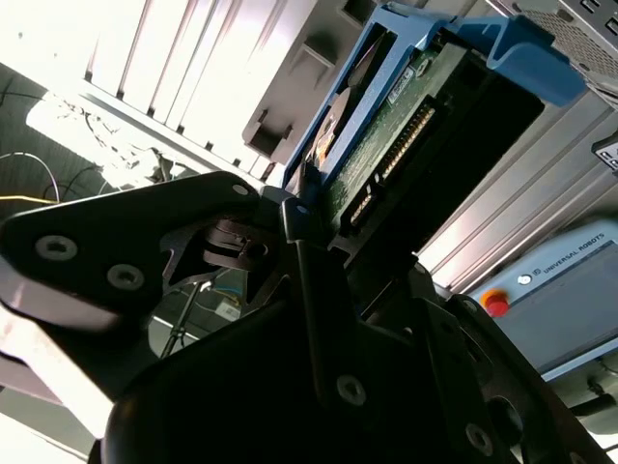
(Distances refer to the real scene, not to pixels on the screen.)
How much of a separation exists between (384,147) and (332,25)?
1.086 ft

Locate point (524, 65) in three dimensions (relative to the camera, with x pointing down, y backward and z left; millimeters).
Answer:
(-38, -87, -50)

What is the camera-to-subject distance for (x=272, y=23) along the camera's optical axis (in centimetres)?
40.1

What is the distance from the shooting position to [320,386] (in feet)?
0.220

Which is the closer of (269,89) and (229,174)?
(229,174)

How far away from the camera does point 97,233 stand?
77 millimetres

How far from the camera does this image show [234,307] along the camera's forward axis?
1.762m

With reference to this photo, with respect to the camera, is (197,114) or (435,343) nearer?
(435,343)

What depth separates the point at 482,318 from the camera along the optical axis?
120mm

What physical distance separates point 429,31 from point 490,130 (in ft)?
0.132

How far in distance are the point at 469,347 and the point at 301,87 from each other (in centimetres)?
37.1

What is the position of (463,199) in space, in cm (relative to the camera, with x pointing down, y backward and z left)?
(-0.9, -11.0, -4.5)

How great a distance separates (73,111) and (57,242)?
1569 millimetres

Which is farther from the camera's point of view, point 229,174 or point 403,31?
point 403,31

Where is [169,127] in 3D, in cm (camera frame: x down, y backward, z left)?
(-12.8, -47.5, 17.3)

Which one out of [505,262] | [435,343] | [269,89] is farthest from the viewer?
[505,262]

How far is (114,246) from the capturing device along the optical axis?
7.6 centimetres

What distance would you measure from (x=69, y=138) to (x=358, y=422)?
1664 mm

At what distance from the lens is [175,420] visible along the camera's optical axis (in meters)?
0.056

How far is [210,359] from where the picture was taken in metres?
0.067

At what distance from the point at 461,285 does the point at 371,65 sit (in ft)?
1.562

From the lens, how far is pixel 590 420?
1.961 m

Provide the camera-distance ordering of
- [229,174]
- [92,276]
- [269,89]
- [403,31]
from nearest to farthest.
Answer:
[92,276] < [229,174] < [403,31] < [269,89]
